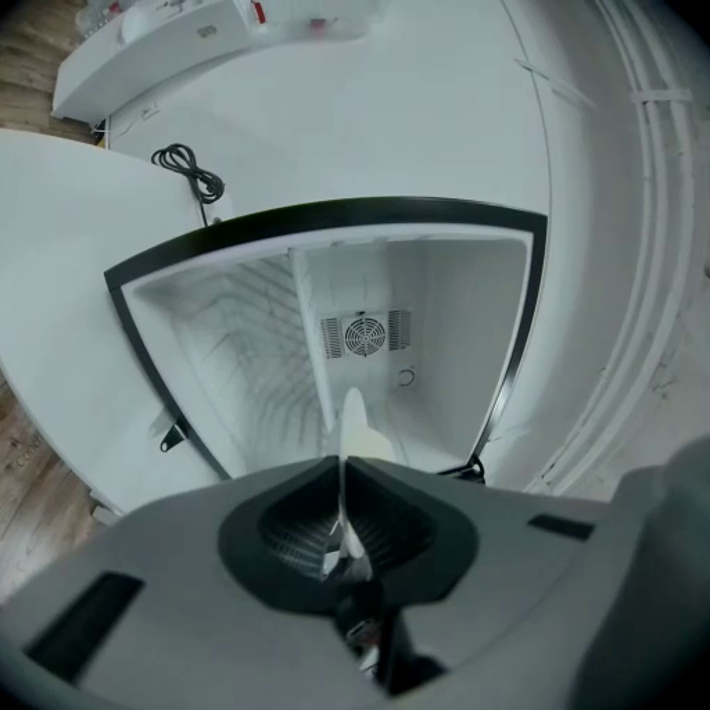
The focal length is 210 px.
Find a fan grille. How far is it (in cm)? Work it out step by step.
Location: (365, 336)
Edge pixels: (351, 349), (379, 322)
Apparent span = sqrt((379 - 351)^2 + (349 - 322)^2) = 39 px
True span: about 7.7 cm
Depth = focal length * true span / apparent span = 210 * 7.7 / 39 = 41.5 cm
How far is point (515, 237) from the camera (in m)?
0.152
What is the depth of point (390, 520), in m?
0.070
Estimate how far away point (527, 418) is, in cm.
140.1
